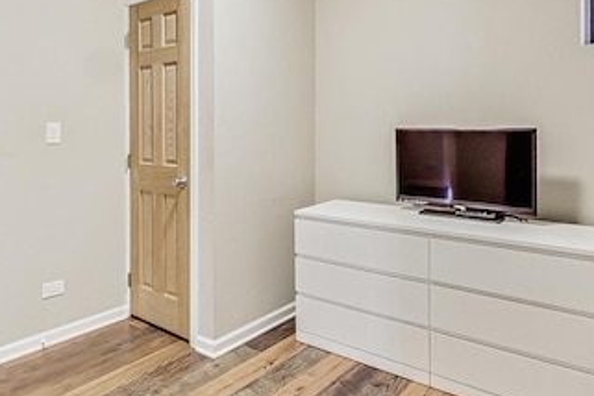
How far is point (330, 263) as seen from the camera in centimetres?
280

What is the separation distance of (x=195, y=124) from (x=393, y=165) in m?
1.30

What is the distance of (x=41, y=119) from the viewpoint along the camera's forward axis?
8.73ft

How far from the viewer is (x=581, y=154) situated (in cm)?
248

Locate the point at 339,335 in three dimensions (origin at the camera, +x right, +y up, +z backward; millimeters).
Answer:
(228, -752, -2815)

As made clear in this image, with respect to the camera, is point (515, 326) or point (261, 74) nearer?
point (515, 326)

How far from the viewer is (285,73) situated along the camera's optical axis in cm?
312

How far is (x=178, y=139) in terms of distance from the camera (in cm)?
280

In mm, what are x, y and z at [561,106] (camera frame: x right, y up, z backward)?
(1360, 489, -2508)

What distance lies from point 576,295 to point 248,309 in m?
1.73

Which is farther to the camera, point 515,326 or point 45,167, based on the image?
point 45,167

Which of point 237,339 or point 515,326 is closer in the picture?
point 515,326

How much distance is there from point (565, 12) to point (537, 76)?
34 cm

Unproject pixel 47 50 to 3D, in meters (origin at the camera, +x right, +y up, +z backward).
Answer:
(-1.45, 0.86, -2.63)

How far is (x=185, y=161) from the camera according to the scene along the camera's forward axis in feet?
9.10

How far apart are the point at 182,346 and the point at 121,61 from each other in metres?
1.82

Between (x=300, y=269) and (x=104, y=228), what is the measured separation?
50.8 inches

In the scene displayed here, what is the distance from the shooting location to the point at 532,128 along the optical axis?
246cm

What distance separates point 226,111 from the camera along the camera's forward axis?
2691mm

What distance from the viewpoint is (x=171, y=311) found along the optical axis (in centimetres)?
300

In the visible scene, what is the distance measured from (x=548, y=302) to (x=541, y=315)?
0.07 m
